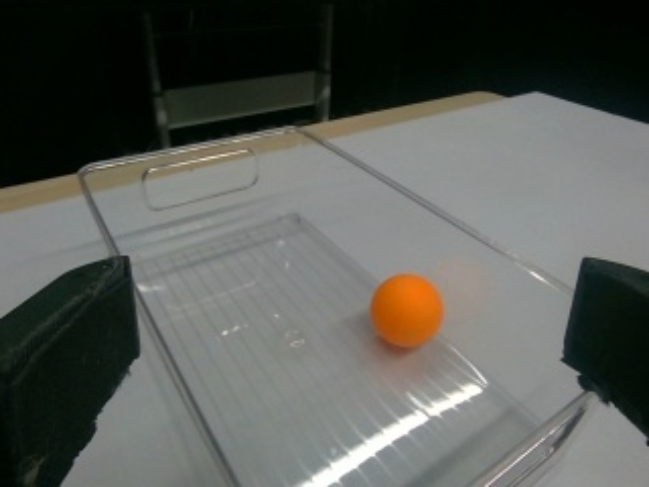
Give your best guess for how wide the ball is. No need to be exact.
4 centimetres
